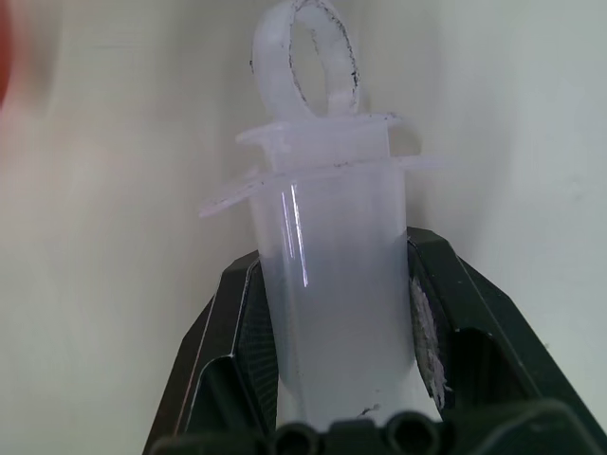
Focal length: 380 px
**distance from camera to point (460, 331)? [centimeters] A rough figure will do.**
6 cm

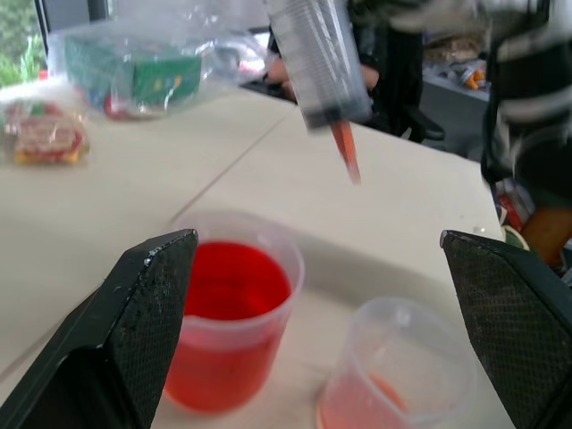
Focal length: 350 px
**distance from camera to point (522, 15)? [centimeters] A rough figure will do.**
22 cm

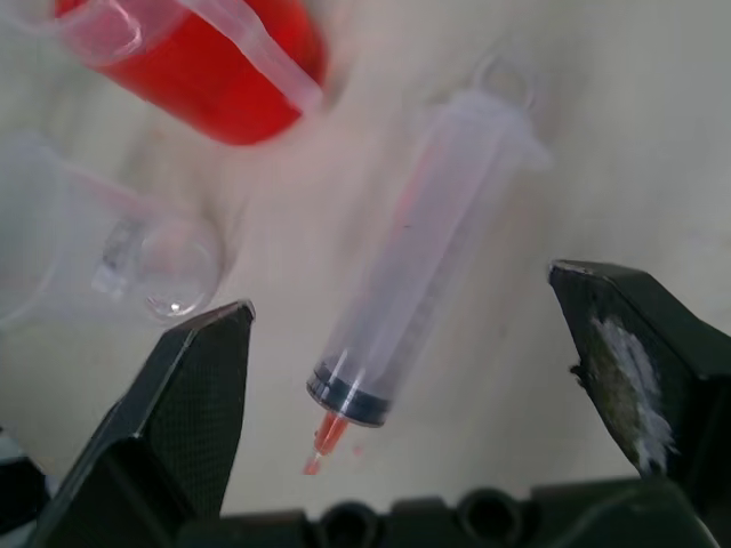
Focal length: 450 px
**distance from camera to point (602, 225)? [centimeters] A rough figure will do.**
15 cm

